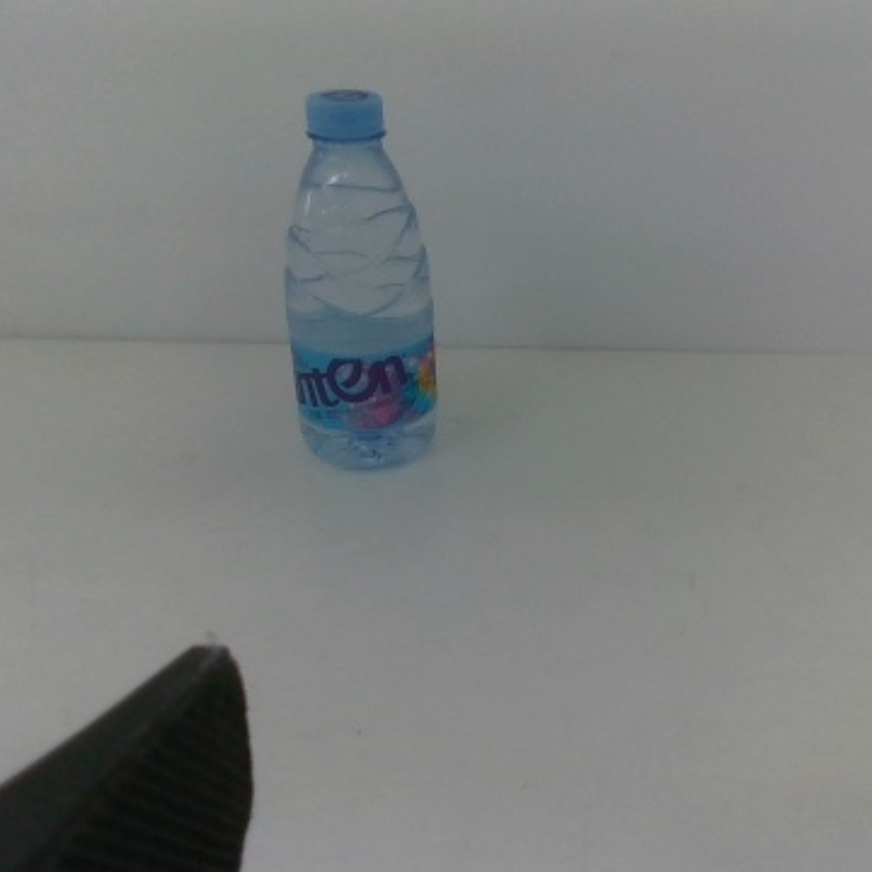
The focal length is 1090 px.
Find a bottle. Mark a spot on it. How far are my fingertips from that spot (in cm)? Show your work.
Where the fingertips would meet: at (577, 736), depth: about 11.9 cm
Bottle: at (357, 274), depth: about 47.7 cm
Ahead = object depth - fingertip depth = 47.7 - 11.9 = 35.8 cm
Right of the fingertips: about -7.4 cm
Down from the fingertips: about -10.5 cm
Distance = sqrt(ahead^2 + right^2 + down^2) = sqrt(35.8^2 + (-7.4)^2 + (-10.5)^2) = 38.0 cm
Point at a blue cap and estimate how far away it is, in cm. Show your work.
Location: (345, 117)
Opposite edges: (308, 115), (381, 115)
Apparent span = 381 - 308 = 73 px
True span: about 3.0 cm
Depth = focal length * true span / apparent span = 1090 * 3.0 / 73 = 44.8 cm
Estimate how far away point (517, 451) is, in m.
0.543
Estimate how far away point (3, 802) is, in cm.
8.4
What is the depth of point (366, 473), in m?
0.520
